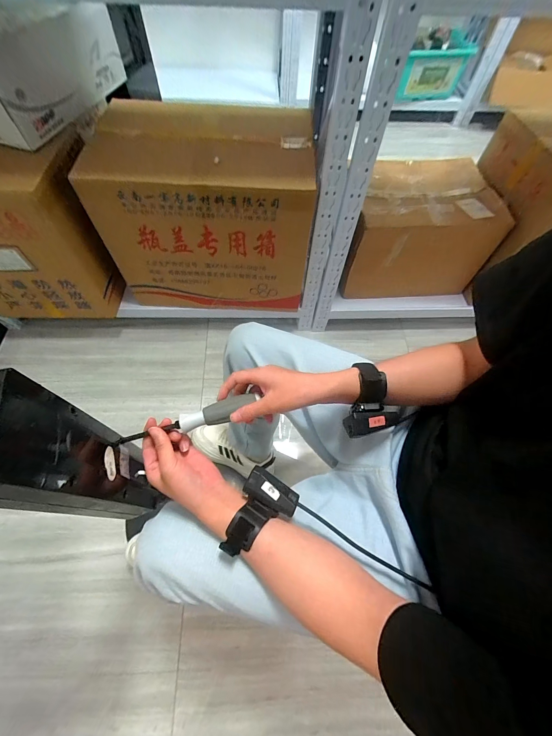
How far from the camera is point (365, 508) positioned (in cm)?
43.1

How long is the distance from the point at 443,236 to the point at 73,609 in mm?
1491

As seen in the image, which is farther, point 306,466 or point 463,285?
point 463,285

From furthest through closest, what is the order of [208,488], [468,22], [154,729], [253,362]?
[468,22]
[154,729]
[253,362]
[208,488]

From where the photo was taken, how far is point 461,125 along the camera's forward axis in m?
2.051

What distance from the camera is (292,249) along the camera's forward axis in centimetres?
91.0

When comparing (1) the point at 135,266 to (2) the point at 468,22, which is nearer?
(1) the point at 135,266

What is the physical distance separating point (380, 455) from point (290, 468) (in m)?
0.601

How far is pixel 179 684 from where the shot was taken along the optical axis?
0.744 m

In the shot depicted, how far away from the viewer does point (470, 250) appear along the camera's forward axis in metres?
1.015

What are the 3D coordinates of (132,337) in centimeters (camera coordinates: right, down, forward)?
(-60.3, -12.7, 128.0)

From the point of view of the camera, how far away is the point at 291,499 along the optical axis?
1.236 feet

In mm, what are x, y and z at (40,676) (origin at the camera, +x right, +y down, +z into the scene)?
(-577, 754, 747)

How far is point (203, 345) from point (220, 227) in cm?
49.9

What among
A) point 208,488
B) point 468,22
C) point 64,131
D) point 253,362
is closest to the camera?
point 208,488

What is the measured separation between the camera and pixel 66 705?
0.730 meters

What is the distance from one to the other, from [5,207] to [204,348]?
0.684 metres

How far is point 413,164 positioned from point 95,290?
1152 mm

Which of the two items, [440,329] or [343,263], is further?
[440,329]

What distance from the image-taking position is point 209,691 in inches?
28.97

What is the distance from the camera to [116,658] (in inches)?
30.22

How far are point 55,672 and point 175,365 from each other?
2.899ft

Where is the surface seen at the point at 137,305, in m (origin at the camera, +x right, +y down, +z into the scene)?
(-0.521, -0.233, 1.150)
